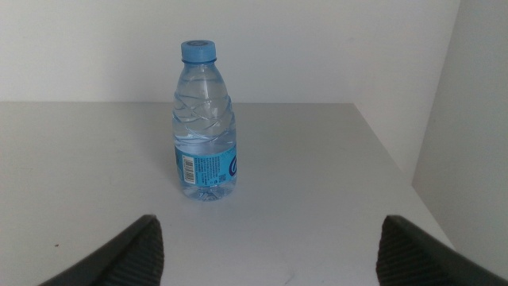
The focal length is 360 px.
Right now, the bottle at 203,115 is twenty-five centimetres from the gripper tips.
